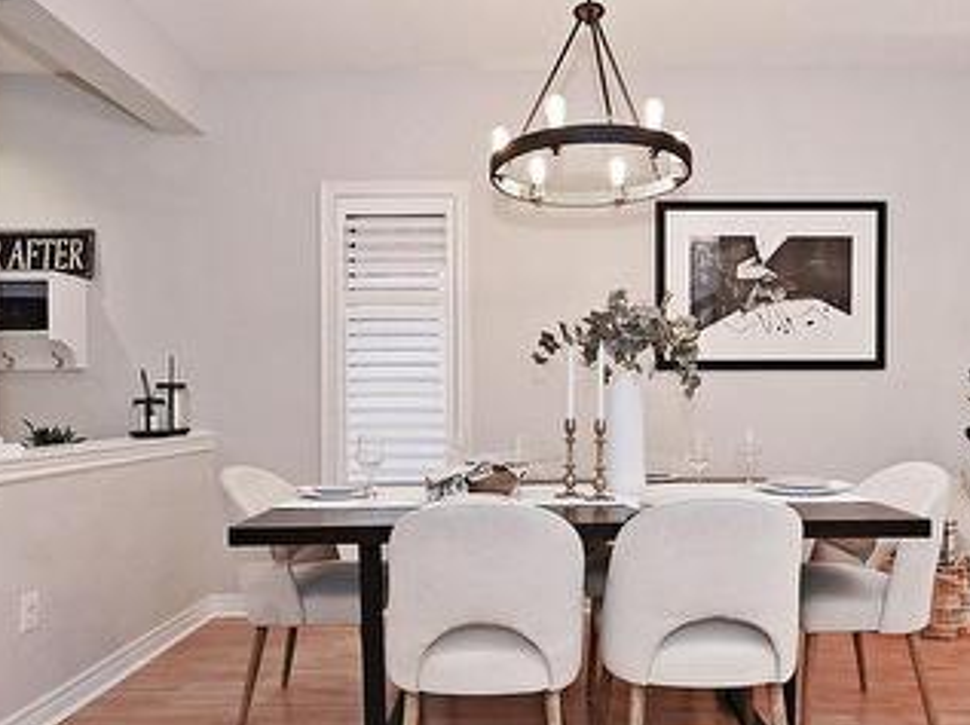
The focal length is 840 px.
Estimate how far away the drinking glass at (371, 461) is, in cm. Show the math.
Edges: (371, 437), (365, 494)
Real size ~ 19.5 cm
Apparent size = sqrt((371 - 365)**2 + (494 - 437)**2) = 57 px
Depth = focal length * real size / apparent size = 840 * 19.5 / 57 = 287.4 cm
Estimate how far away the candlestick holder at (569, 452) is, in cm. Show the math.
Edges: (570, 416), (569, 498)
Real size ~ 27.5 cm
Apparent size = sqrt((570 - 569)**2 + (498 - 416)**2) = 82 px
Depth = focal length * real size / apparent size = 840 * 27.5 / 82 = 281.7 cm
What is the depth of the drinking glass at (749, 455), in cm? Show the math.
Edges: (750, 428), (748, 483)
Real size ~ 20.5 cm
Apparent size = sqrt((750 - 748)**2 + (483 - 428)**2) = 55 px
Depth = focal length * real size / apparent size = 840 * 20.5 / 55 = 313.1 cm
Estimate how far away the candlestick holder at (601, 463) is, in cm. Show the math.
Edges: (600, 417), (600, 498)
Real size ~ 27.0 cm
Apparent size = 498 - 417 = 81 px
Depth = focal length * real size / apparent size = 840 * 27.0 / 81 = 280.0 cm
